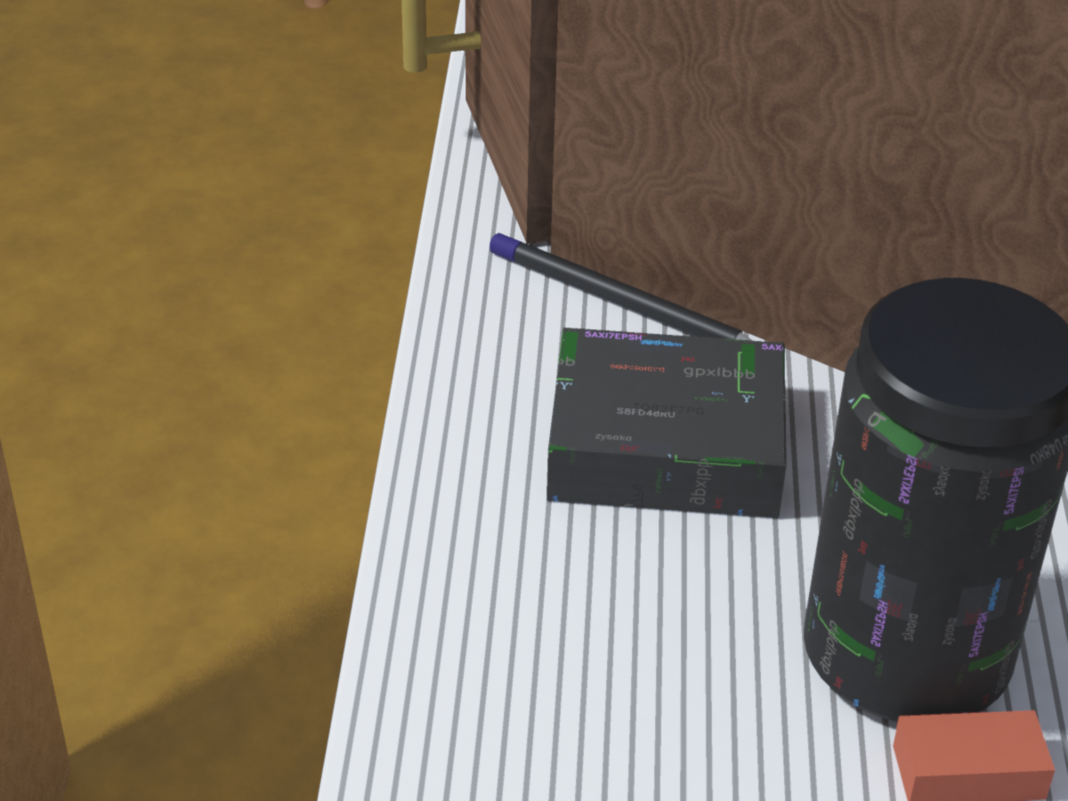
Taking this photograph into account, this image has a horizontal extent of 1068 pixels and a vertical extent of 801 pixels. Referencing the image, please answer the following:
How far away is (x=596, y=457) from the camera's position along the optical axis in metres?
0.726

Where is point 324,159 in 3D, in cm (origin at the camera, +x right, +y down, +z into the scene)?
(-23.8, -27.3, 222.4)

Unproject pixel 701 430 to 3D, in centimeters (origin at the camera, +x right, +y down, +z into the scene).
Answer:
(6.3, 1.1, 73.4)

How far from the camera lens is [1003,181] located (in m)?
0.711

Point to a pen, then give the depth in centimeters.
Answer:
(611, 289), 83.1 centimeters

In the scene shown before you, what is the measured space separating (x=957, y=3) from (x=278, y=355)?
4.410ft

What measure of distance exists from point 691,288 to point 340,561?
968mm

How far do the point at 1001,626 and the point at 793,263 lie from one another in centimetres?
20.6

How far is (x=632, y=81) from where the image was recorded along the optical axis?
2.567 ft

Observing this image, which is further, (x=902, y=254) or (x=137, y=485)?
(x=137, y=485)

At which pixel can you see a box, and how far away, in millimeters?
(668,423), 736 millimeters

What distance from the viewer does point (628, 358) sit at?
76.5 centimetres

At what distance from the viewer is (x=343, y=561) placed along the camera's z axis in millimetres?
1746

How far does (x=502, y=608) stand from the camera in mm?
702

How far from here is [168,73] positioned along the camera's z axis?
7.730 feet

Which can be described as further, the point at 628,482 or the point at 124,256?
the point at 124,256

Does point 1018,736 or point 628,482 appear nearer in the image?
point 1018,736

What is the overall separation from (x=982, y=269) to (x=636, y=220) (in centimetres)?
15.4

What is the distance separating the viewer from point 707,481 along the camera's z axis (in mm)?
729
